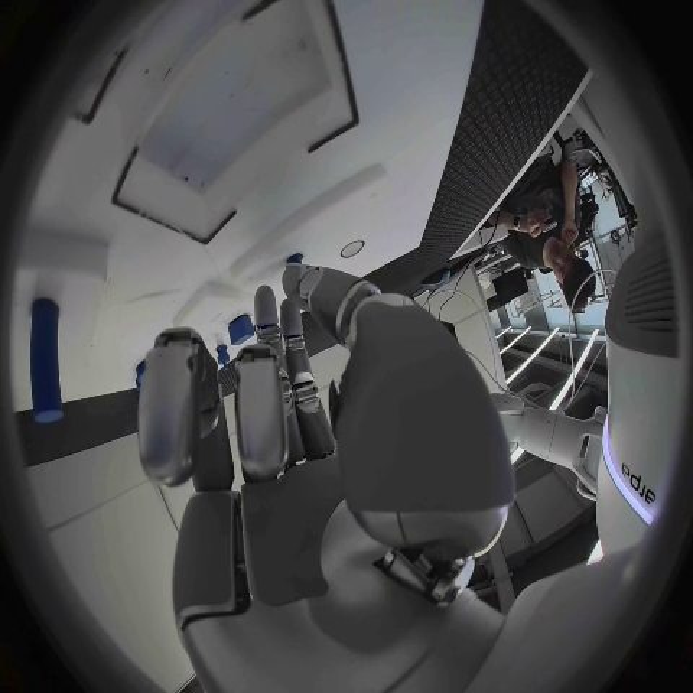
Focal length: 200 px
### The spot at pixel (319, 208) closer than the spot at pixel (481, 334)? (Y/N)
Y

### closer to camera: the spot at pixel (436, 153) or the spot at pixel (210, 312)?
The spot at pixel (436, 153)

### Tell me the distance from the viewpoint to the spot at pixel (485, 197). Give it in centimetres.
17.3 cm

